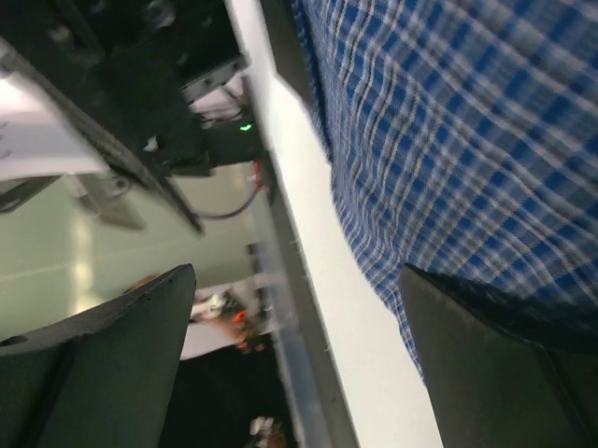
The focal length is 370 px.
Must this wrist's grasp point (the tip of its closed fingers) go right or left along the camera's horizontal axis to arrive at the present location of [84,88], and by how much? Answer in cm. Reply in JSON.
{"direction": "left", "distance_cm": 9.2}

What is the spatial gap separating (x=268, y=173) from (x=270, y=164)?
0.062 feet

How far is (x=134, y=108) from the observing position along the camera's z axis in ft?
0.66

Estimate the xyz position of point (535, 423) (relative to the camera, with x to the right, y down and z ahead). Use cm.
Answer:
(4.4, 3.7, 6.9)

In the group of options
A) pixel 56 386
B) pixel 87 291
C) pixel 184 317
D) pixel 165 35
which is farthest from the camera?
pixel 87 291

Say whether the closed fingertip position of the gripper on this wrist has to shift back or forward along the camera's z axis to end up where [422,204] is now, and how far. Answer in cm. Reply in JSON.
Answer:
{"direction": "back", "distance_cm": 3.5}

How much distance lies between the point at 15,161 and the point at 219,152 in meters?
0.23

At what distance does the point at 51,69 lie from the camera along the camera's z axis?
147 mm

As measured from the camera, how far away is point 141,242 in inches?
68.40

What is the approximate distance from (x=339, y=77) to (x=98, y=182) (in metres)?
0.94

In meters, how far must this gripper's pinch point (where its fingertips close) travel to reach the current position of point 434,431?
0.11

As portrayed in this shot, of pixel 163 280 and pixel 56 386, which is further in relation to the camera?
pixel 163 280

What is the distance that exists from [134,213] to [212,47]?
102.7cm

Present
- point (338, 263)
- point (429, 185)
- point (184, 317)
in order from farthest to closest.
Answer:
point (338, 263), point (184, 317), point (429, 185)

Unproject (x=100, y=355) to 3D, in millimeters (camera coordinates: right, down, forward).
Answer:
(-44, 28, 79)

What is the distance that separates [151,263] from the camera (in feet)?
5.89

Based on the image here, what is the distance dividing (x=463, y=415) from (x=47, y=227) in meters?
1.83

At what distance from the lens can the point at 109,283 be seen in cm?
175.4

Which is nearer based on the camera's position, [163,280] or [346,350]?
[163,280]

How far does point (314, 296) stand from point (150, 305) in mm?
292

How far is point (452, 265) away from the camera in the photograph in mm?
112

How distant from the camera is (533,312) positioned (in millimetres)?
87

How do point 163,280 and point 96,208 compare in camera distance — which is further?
point 96,208

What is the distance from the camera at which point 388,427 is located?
237 mm

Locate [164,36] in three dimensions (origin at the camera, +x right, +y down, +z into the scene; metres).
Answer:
(-0.074, -0.102, 0.194)

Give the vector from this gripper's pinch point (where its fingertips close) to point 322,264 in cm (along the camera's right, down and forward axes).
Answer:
(1.9, 1.8, 18.5)

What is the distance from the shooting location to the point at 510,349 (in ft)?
0.24
